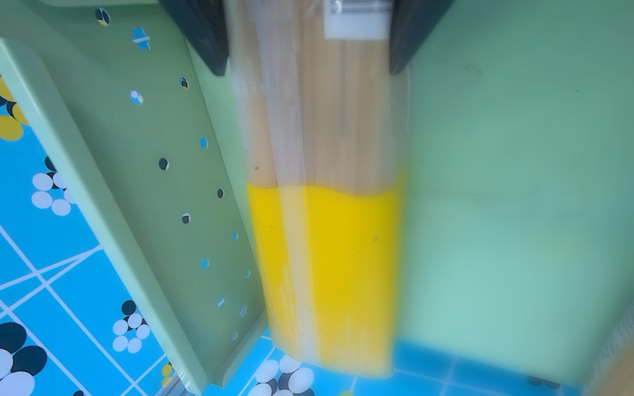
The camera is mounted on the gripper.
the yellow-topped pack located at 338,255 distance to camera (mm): 123
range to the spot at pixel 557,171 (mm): 117
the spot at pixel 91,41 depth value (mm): 128
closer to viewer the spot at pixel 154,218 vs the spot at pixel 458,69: spot at pixel 458,69
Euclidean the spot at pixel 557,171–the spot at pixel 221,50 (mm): 121
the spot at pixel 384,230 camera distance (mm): 116
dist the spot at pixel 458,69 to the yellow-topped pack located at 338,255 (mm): 77
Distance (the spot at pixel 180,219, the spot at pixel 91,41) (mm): 80
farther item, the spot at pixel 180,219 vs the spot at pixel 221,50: spot at pixel 180,219
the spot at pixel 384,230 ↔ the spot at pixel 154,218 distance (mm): 111
